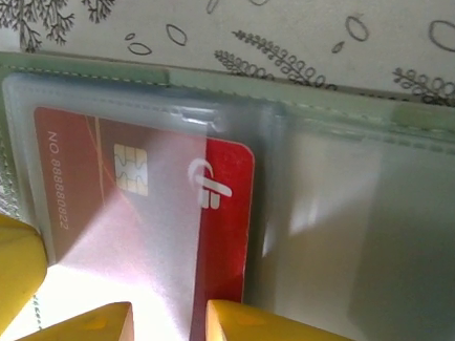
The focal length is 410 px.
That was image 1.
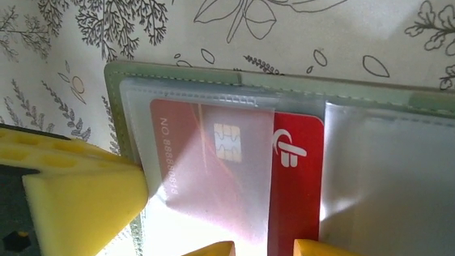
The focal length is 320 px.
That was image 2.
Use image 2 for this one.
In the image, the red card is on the right.
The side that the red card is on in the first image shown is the left.
